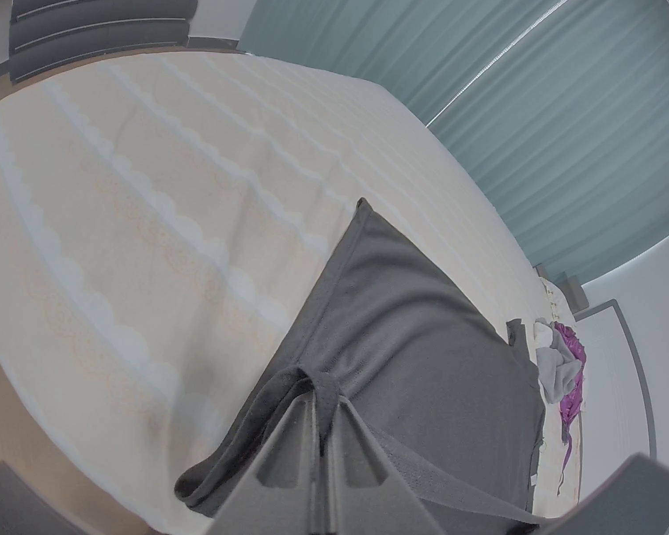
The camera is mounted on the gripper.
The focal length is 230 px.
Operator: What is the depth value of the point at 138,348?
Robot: 3.7 inches
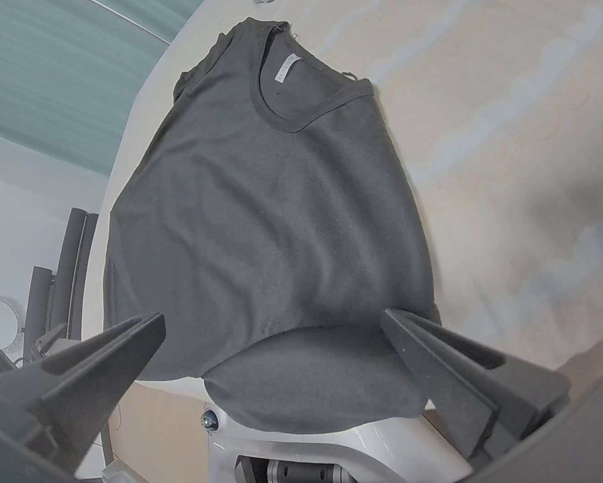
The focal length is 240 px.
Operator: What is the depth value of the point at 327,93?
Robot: 6.1 inches
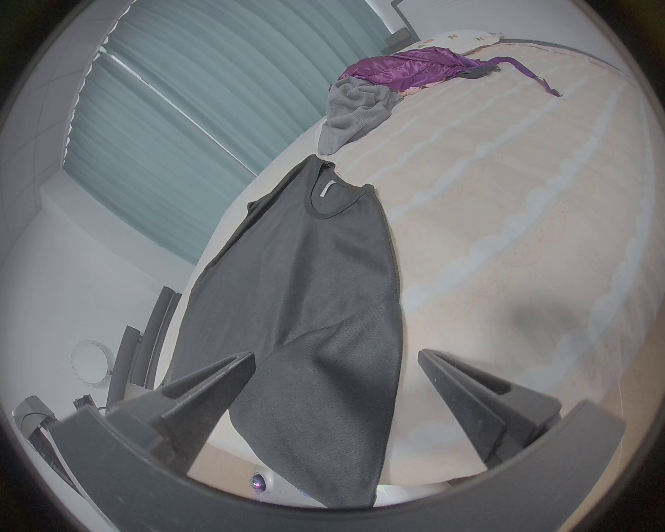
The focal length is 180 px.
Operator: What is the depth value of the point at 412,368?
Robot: 3.5 inches
